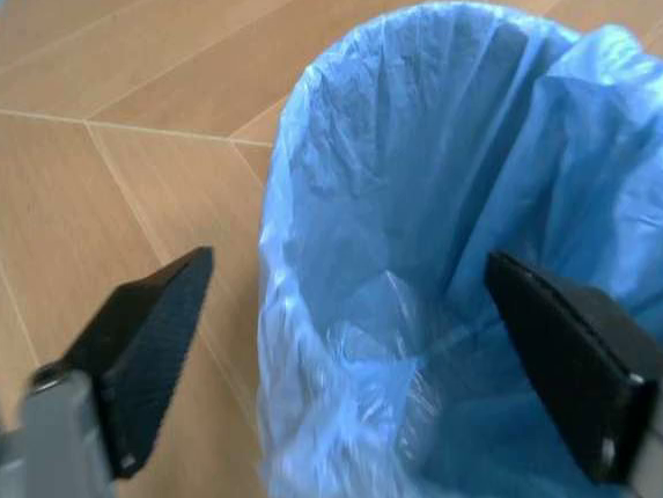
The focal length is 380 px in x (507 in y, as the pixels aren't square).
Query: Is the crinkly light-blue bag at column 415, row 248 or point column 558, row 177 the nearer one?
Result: Point column 558, row 177
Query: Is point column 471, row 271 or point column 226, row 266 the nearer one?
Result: Point column 471, row 271
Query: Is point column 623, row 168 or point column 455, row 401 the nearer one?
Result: Point column 623, row 168
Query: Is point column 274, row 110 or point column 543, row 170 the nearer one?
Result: Point column 543, row 170
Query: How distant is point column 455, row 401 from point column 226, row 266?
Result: 25.9 cm
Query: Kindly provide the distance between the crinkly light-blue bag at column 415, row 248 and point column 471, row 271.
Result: 5.2 cm
